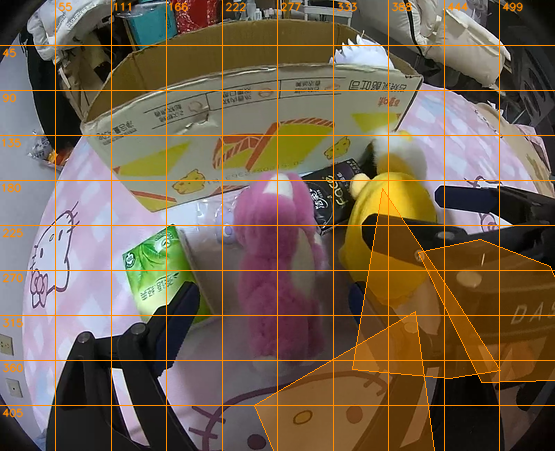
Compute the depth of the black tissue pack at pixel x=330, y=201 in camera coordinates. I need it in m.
0.156 meters
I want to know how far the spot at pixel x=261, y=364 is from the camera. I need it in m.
0.074 meters
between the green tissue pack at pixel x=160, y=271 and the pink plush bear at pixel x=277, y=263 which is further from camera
The green tissue pack
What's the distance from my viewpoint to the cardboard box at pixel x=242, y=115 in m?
0.115 meters
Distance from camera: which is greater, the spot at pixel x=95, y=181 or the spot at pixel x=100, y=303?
The spot at pixel x=95, y=181
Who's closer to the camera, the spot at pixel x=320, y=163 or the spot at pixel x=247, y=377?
The spot at pixel x=247, y=377
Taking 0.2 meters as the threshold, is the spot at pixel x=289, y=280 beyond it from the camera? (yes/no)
No
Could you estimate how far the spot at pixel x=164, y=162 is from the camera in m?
0.129 meters
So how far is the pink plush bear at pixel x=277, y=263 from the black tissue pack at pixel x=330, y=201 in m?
0.080 meters
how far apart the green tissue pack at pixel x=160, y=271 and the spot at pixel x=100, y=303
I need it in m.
0.090 meters
